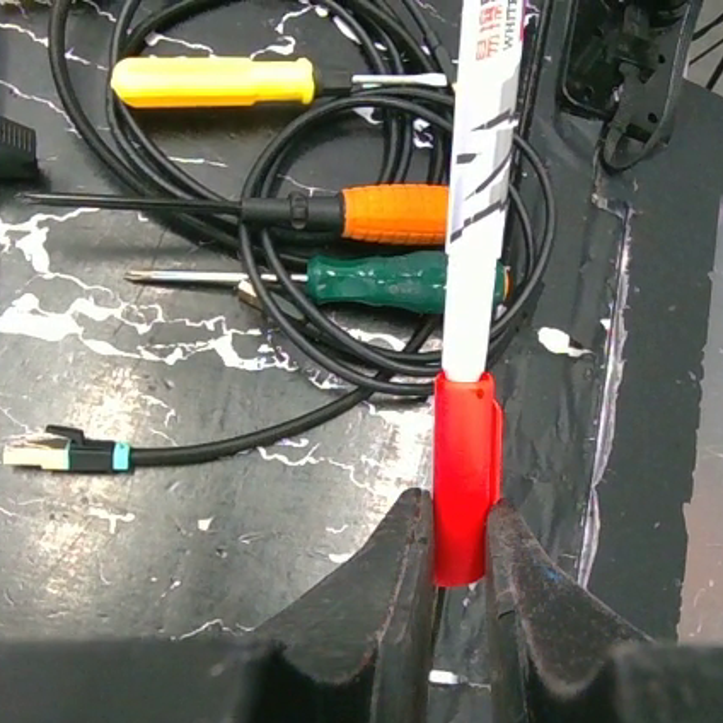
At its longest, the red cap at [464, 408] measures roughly 39 millimetres.
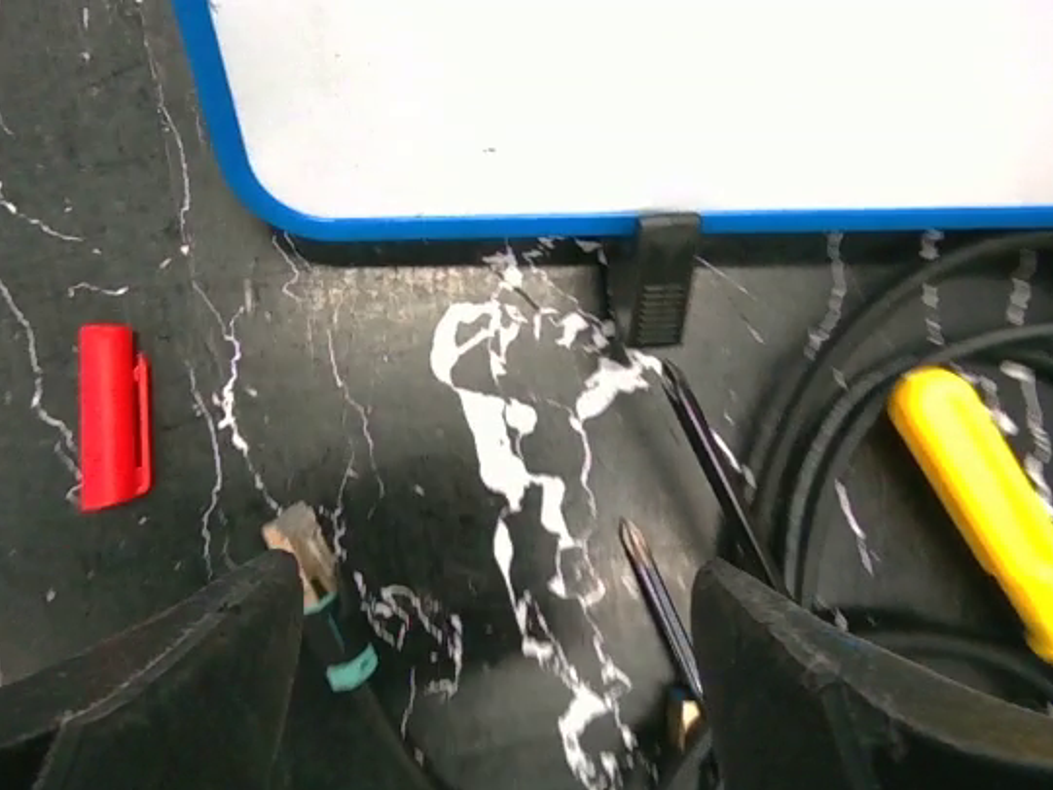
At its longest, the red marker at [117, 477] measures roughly 40 millimetres.
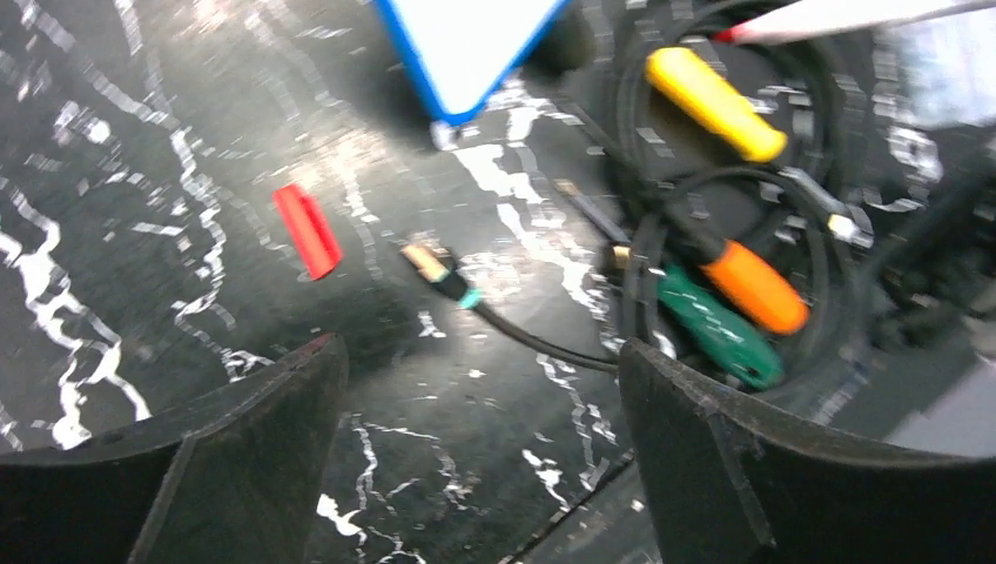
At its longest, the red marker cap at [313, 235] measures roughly 42 millimetres.
